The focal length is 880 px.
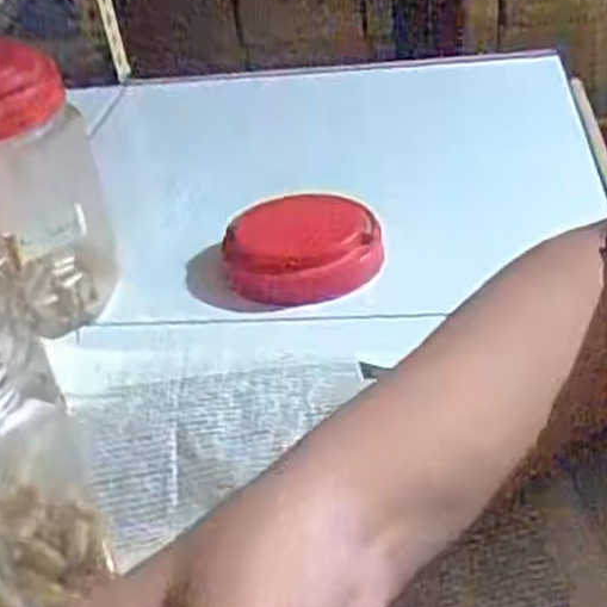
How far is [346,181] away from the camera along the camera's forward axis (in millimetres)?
1089

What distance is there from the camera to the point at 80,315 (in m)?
0.52

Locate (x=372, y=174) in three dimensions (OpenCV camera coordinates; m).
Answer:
(0.083, -0.155, 1.083)

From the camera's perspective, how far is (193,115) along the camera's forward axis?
92.8 centimetres

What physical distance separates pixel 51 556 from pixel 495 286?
0.21m

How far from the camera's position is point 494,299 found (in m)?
0.36

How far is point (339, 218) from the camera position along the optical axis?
1.816ft

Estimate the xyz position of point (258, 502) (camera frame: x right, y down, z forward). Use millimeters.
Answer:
(-12, 51, 223)

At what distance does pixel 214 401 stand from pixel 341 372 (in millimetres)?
63

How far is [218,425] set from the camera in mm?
392

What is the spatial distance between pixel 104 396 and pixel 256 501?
0.21 metres

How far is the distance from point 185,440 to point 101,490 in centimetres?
4.2

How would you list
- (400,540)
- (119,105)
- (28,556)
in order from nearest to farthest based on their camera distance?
(400,540)
(28,556)
(119,105)

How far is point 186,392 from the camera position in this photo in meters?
0.41

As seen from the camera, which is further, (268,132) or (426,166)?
(426,166)

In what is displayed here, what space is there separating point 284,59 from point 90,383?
0.52 m

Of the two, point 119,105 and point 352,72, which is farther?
point 119,105

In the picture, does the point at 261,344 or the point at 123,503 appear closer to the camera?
the point at 123,503

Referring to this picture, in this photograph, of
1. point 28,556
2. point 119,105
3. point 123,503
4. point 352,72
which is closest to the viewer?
point 28,556

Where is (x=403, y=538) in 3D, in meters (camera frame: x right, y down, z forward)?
(0.028, 0.065, 0.241)

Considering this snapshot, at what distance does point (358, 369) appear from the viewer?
1.383ft

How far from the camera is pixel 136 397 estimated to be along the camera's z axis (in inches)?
16.20
